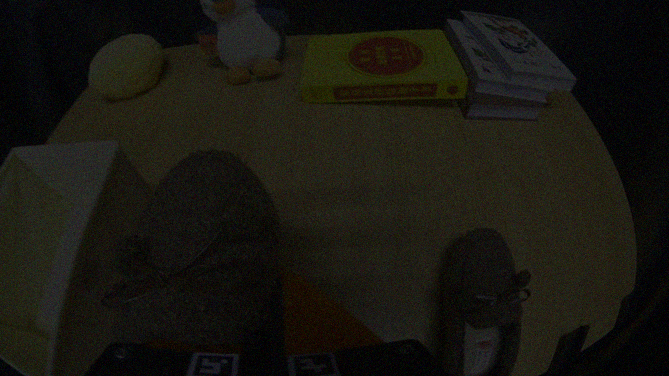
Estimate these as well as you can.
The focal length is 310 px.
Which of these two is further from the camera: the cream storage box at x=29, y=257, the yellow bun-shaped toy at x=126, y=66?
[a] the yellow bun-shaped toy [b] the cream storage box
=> a
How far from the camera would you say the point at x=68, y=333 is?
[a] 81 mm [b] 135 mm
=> b
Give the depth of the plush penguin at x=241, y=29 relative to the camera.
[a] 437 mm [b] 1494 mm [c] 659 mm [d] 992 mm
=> a
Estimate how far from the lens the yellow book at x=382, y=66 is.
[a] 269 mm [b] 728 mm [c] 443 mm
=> c
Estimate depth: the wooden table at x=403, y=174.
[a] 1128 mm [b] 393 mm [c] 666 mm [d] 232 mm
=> b
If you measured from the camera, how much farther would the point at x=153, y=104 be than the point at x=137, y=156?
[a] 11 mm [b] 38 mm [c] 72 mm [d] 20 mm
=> c
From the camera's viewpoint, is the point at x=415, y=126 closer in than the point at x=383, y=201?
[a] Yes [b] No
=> b
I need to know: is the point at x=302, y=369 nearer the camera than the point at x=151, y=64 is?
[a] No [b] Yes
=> b
